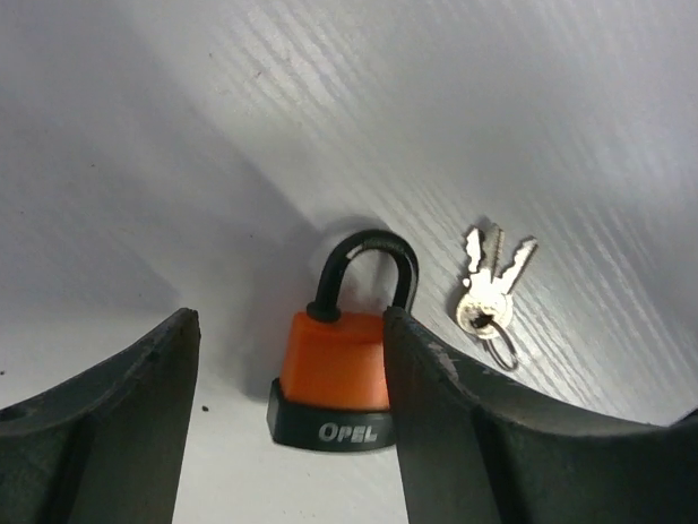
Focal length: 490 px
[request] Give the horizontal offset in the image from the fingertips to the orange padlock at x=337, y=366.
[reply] Right: 0.6 inches.
